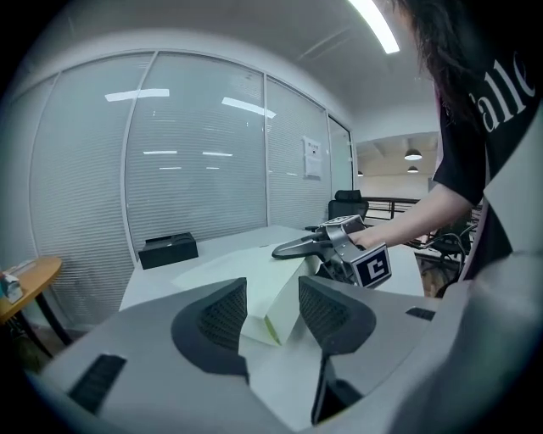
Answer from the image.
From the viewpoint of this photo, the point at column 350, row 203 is 1384 mm away.
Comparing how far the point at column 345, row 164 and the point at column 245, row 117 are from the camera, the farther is the point at column 345, row 164.
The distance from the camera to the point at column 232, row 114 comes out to 815 mm.
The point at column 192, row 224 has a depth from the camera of 768 mm.
